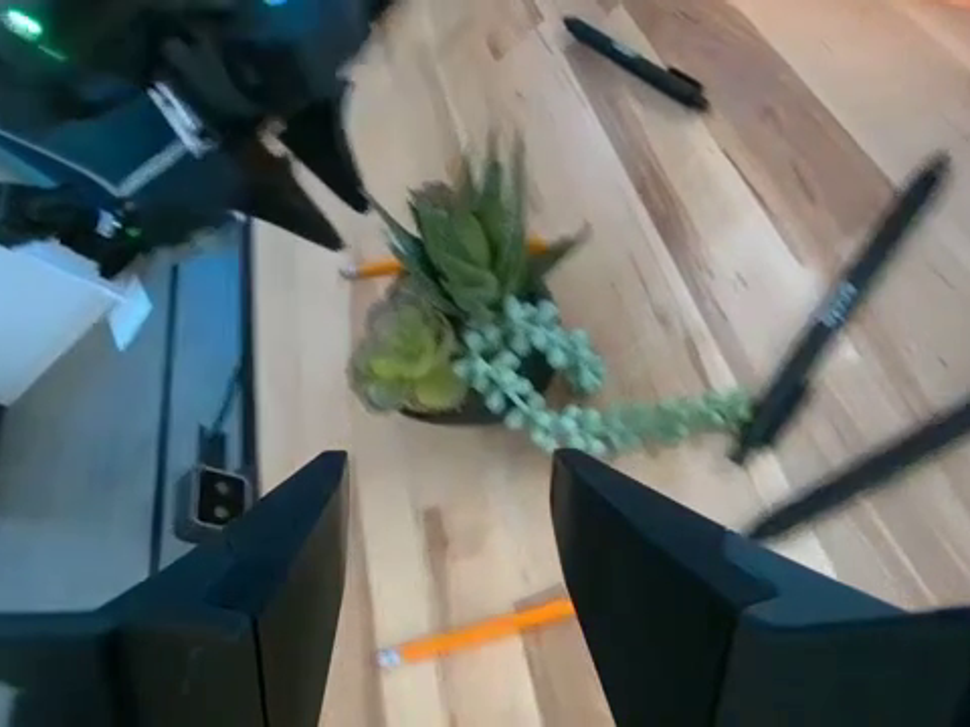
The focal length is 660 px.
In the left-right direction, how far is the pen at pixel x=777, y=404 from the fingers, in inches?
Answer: Right: 5.5 inches.
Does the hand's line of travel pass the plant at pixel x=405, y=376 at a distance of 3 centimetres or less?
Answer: No.
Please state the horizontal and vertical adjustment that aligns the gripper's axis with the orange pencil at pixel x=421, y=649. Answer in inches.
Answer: Right: 0.1 inches and down: 7.8 inches.
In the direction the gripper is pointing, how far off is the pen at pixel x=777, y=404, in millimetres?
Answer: 142 millimetres.
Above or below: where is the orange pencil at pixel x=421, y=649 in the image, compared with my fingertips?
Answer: Below.
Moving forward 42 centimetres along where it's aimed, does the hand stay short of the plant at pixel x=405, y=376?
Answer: No.
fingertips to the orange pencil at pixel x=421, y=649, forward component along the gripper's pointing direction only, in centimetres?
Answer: 16.6 centimetres.
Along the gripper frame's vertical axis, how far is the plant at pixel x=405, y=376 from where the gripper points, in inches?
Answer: Down: 2.3 inches.
